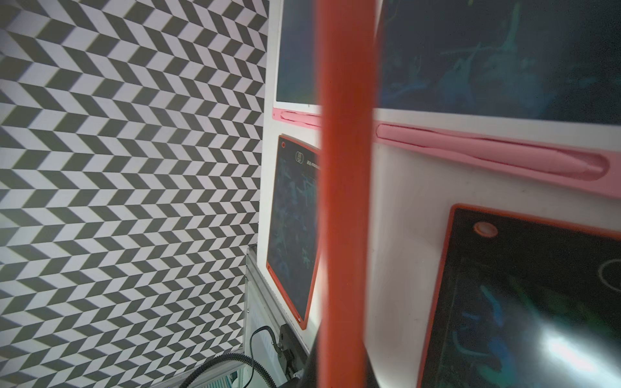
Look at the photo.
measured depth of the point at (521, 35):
10.0 centimetres.
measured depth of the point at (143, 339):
43.6 centimetres.
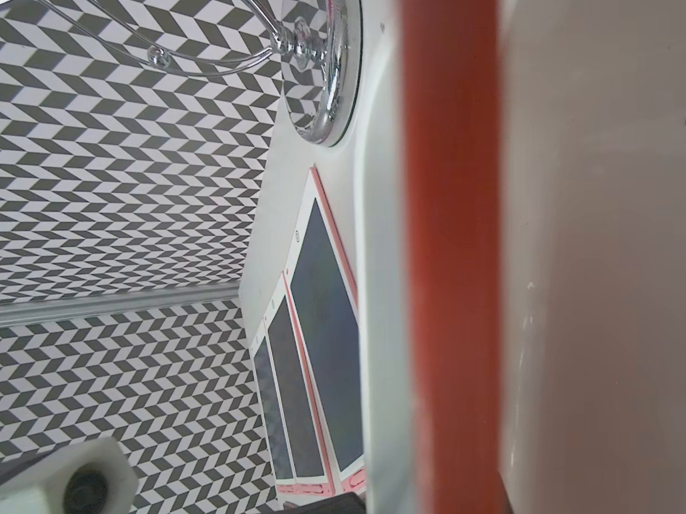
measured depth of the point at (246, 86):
49.5 centimetres.
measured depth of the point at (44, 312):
86.2 centimetres.
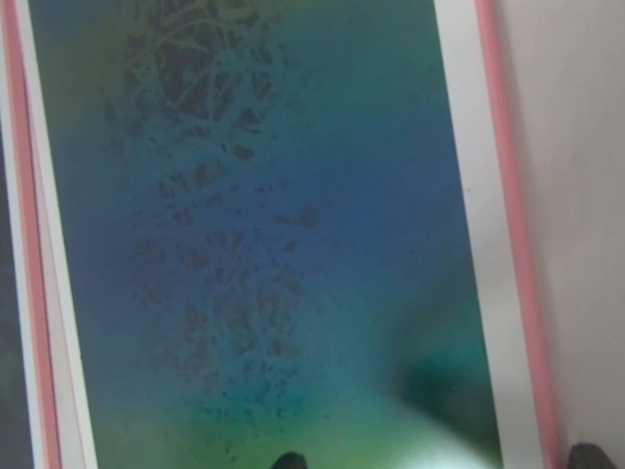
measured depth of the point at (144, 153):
15.7 centimetres.
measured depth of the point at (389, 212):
10.6 centimetres.
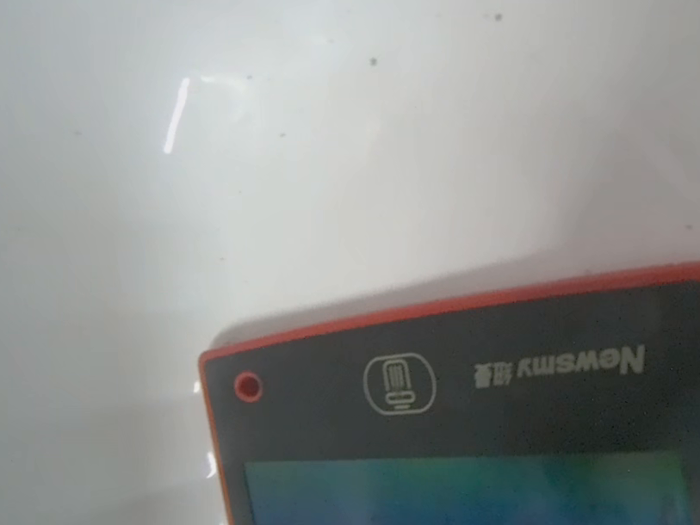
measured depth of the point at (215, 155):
14.3 centimetres.
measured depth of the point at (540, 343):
9.4 centimetres.
